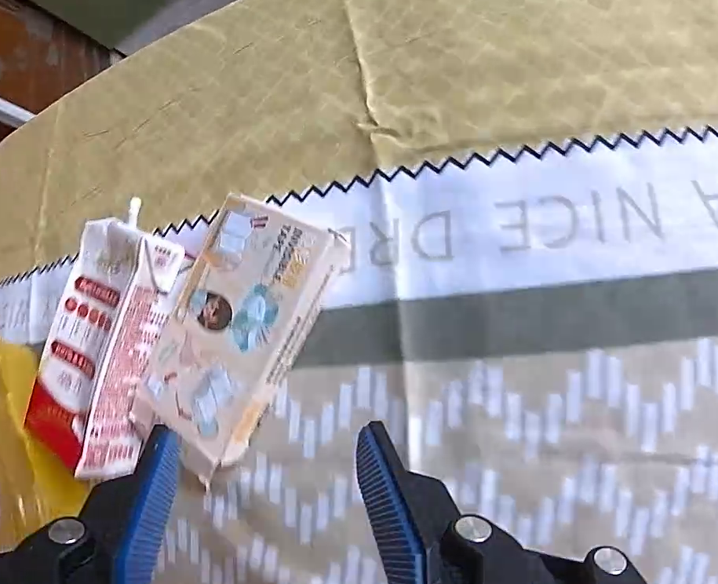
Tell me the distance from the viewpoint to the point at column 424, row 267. 17.6 centimeters
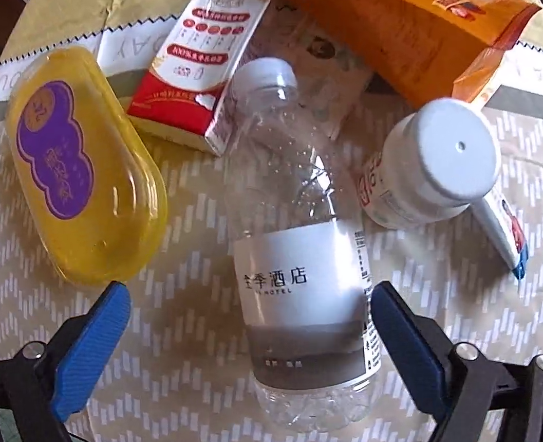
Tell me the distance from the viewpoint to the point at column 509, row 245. 14.3 centimeters
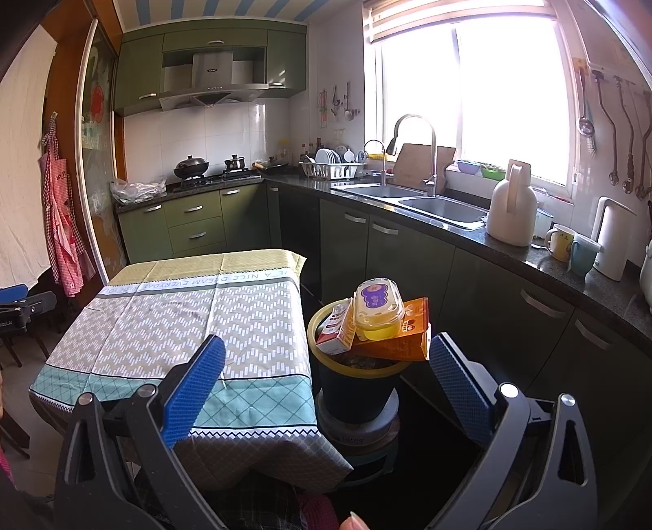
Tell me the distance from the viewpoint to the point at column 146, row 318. 43.4 centimeters
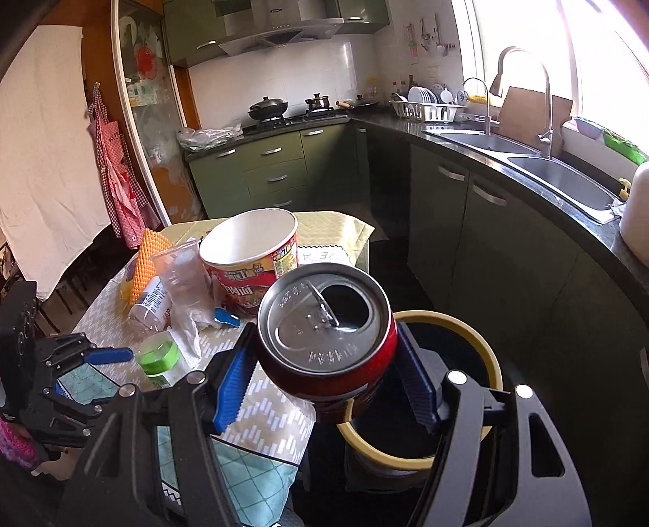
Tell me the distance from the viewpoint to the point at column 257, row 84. 166.5 centimeters
